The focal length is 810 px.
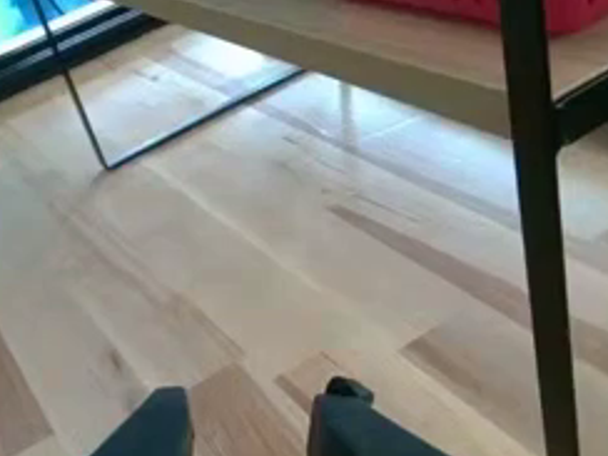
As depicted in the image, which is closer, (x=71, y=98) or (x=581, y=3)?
(x=581, y=3)

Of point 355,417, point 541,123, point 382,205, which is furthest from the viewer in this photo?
point 382,205

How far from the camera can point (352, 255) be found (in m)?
0.406

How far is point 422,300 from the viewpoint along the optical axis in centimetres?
36.5

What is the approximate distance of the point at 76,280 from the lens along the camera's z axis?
438 millimetres

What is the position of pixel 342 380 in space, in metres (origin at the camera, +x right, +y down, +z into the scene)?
(0.014, 0.061, 0.325)

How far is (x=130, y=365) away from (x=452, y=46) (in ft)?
0.741

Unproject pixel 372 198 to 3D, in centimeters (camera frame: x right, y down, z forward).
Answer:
(3.5, -1.5, 44.9)

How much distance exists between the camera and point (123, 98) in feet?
2.176

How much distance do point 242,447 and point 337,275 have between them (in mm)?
112

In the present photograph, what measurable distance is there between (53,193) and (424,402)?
1.074 feet

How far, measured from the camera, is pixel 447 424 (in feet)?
0.989

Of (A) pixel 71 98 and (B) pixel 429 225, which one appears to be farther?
(A) pixel 71 98

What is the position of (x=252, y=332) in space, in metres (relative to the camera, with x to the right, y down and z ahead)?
(-0.024, 0.048, 0.369)

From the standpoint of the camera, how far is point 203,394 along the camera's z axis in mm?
339

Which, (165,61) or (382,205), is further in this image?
(165,61)

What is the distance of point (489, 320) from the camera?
346mm

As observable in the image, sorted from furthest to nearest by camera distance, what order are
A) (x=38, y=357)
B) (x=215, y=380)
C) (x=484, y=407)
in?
(x=38, y=357), (x=215, y=380), (x=484, y=407)

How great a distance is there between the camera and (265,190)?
1.572ft

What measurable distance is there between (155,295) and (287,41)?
0.199 m

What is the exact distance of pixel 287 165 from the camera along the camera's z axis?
0.501 metres

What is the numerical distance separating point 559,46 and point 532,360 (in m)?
0.166

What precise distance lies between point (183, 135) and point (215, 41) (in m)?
0.191
